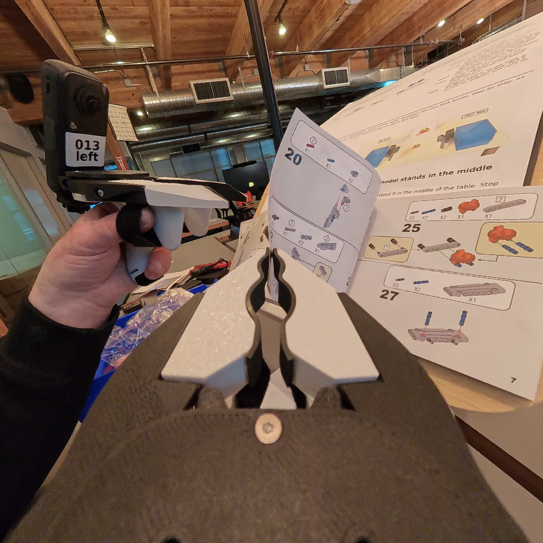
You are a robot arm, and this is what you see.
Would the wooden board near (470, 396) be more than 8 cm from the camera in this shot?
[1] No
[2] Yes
2
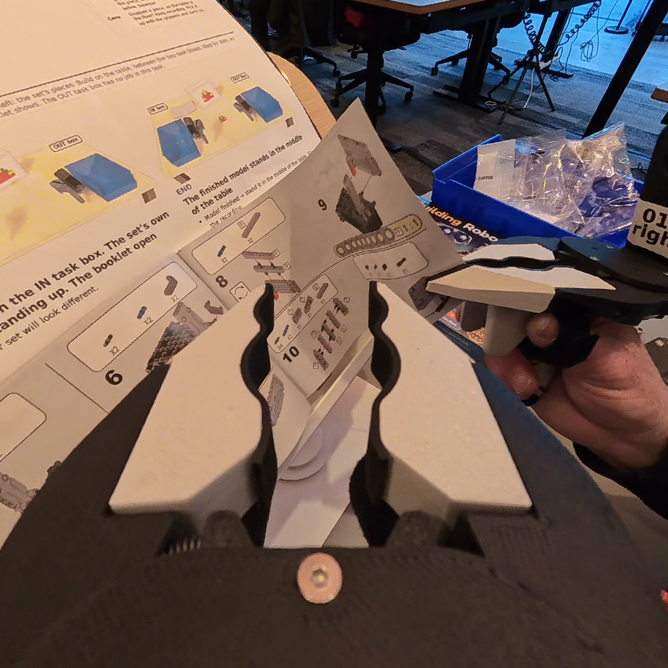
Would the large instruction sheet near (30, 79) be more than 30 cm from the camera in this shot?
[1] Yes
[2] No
2
